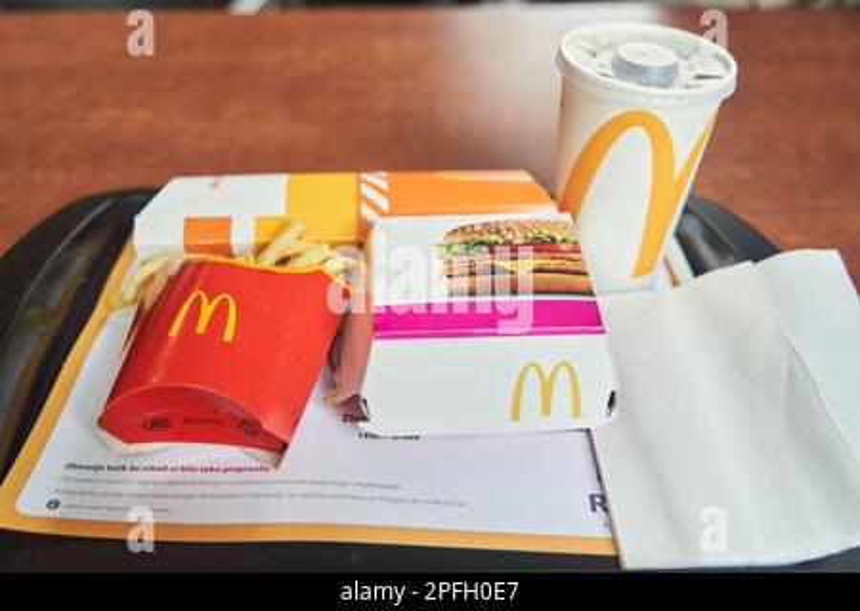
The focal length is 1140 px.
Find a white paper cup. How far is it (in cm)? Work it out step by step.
Location: (633, 140)
Edge pixels: (608, 291), (652, 25)
Apparent span = sqrt((652 - 608)**2 + (291 - 25)**2) = 270 px
Actual span ~ 13.6 cm
Distance from the camera = focal length * actual span / apparent span = 1140 * 13.6 / 270 = 57.4 cm
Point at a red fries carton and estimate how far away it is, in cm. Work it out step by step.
Location: (224, 356)
Edge pixels: (104, 430), (344, 285)
Apparent span = sqrt((344 - 104)**2 + (430 - 285)**2) = 280 px
Actual span ~ 12.9 cm
Distance from the camera = focal length * actual span / apparent span = 1140 * 12.9 / 280 = 52.5 cm
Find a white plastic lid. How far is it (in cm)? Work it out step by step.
Location: (646, 63)
Edge pixels: (559, 52), (736, 77)
Apparent span = sqrt((736 - 559)**2 + (77 - 52)**2) = 179 px
Actual span ~ 8.9 cm
Distance from the camera = focal length * actual span / apparent span = 1140 * 8.9 / 179 = 56.7 cm
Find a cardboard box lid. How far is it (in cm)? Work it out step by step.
Location: (318, 205)
Edge pixels: (134, 224), (539, 186)
Apparent span = sqrt((539 - 134)**2 + (224 - 186)**2) = 407 px
Actual span ~ 21.7 cm
Distance from the camera = focal length * actual span / apparent span = 1140 * 21.7 / 407 = 60.8 cm
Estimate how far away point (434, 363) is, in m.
0.517
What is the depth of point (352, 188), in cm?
62.2
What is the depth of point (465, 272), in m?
0.539
